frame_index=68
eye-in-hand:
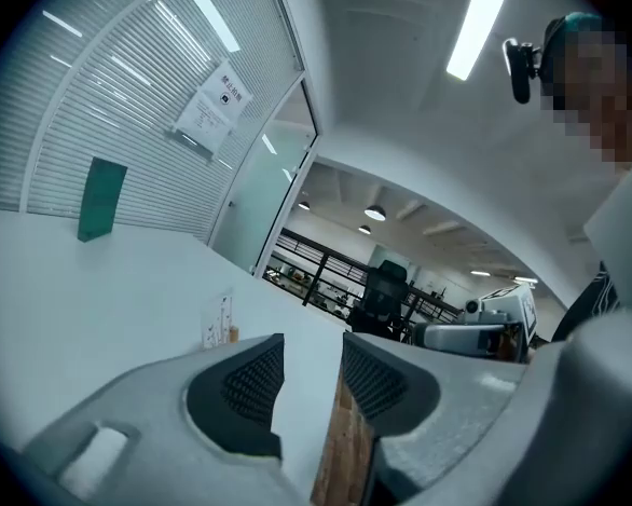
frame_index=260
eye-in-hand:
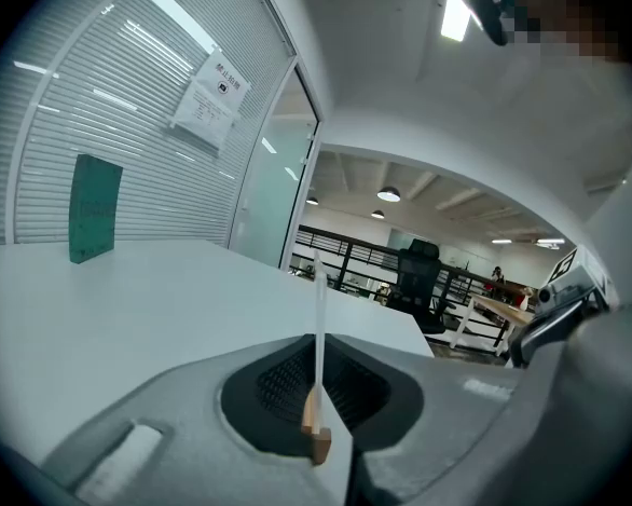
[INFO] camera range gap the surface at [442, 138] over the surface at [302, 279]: 3.0 ft.
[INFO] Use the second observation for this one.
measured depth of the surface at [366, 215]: 13.3 ft.
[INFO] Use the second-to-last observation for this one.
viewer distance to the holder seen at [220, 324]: 0.8 ft.
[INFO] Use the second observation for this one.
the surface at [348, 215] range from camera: 13.6 ft.
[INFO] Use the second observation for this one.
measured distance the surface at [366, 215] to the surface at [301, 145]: 9.2 ft.
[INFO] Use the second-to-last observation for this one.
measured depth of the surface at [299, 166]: 6.5 ft.
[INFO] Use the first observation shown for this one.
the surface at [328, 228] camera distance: 14.1 ft.
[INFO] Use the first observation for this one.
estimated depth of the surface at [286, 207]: 6.8 ft.
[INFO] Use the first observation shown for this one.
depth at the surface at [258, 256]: 6.8 ft.
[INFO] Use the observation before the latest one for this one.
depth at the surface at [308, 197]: 14.4 ft.
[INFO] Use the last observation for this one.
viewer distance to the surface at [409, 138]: 5.4 ft.
